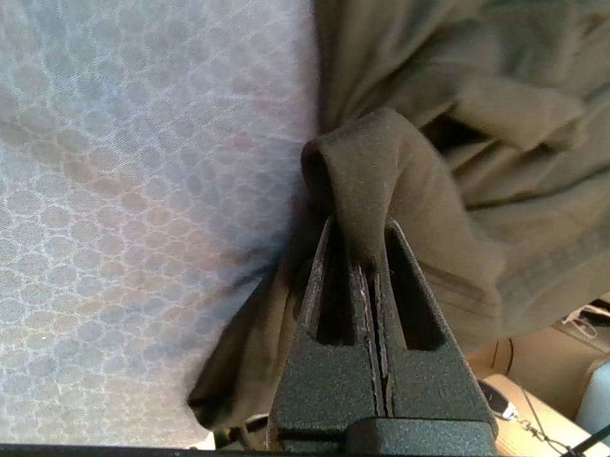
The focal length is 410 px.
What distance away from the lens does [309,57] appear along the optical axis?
0.138 meters

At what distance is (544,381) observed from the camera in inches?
49.12

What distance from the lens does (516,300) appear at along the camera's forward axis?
0.815ft

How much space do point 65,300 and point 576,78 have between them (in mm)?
260

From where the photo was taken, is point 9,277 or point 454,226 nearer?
point 9,277

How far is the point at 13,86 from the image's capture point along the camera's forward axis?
98 millimetres

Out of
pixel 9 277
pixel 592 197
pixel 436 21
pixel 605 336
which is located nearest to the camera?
pixel 9 277

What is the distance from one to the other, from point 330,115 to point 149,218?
0.229ft

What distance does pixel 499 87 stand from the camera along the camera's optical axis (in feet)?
0.495

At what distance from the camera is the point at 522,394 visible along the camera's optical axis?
3.902 ft

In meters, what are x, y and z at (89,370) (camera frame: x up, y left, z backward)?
(-0.046, 0.069, -0.135)

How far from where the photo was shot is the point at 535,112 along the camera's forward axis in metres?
0.162

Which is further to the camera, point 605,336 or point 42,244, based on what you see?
point 605,336

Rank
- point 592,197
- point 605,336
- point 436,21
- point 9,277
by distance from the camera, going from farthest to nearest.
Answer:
point 605,336
point 592,197
point 436,21
point 9,277

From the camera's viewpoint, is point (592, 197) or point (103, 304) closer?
point (103, 304)

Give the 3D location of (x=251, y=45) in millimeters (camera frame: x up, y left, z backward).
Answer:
(56, 16, -126)

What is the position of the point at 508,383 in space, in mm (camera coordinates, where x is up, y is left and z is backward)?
(-489, -641, -1256)

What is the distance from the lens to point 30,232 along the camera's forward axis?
11.1 centimetres

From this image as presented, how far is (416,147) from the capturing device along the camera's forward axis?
0.441 ft

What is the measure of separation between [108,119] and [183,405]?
0.116 m

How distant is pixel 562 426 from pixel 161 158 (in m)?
1.290

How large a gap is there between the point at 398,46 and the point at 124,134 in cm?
9.3

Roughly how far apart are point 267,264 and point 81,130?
0.077 m
